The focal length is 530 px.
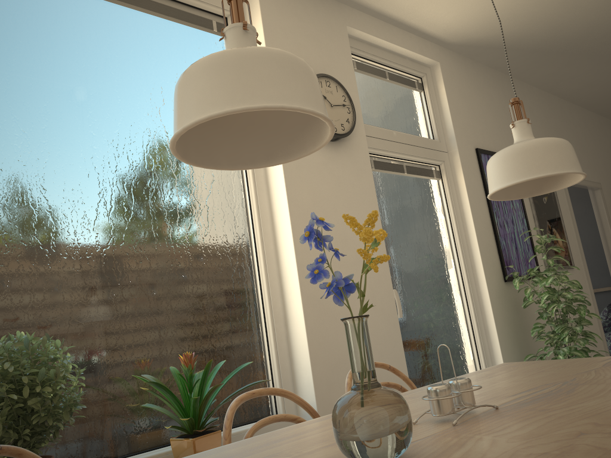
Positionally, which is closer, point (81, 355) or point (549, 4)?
point (81, 355)

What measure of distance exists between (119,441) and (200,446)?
1.08 feet

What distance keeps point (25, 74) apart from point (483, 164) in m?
3.03

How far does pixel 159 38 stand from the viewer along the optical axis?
251 cm

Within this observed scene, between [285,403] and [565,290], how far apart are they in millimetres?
2092

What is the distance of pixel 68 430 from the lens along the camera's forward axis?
6.07 ft

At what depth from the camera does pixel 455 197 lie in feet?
12.2

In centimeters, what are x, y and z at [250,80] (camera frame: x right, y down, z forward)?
(-7, -18, 64)

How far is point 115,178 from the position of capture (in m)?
2.20

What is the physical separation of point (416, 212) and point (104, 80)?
2044 mm

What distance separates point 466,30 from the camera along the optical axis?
3791mm

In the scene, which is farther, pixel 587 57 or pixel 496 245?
pixel 587 57

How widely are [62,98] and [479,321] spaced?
2810 mm

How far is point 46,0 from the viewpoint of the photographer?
2.19 metres

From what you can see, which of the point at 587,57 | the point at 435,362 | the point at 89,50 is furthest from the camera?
the point at 587,57

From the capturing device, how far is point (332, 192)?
278cm

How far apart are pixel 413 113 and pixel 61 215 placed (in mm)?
2496

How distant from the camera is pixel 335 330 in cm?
255

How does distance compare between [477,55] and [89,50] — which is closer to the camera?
[89,50]

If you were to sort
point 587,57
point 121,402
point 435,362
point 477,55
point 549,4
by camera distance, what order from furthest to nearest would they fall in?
1. point 587,57
2. point 477,55
3. point 549,4
4. point 435,362
5. point 121,402

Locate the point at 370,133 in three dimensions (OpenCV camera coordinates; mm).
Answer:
(403, -567, 3267)

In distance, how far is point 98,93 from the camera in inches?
88.2

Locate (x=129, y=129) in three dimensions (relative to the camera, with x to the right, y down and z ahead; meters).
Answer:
(-0.76, -0.42, 2.29)
